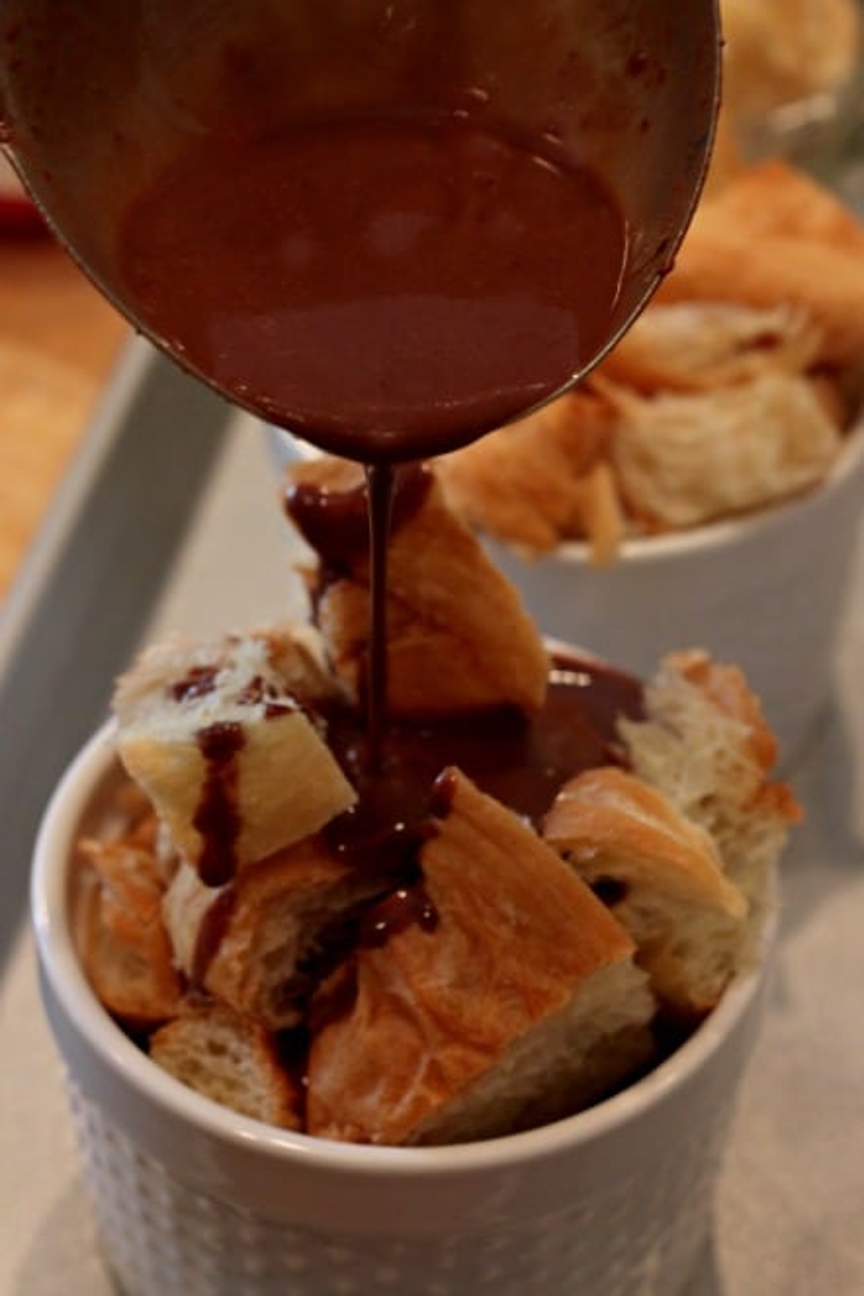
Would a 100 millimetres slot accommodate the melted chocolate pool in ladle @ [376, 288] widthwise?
Yes
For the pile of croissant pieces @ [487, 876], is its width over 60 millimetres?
Yes
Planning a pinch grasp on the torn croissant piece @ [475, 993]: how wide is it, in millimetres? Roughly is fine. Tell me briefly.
33 millimetres wide.
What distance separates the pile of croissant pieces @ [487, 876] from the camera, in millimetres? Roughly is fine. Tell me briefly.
336 millimetres.
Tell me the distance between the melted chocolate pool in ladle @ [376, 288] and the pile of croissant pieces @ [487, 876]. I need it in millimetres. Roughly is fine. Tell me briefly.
About 72 millimetres, straight-line.
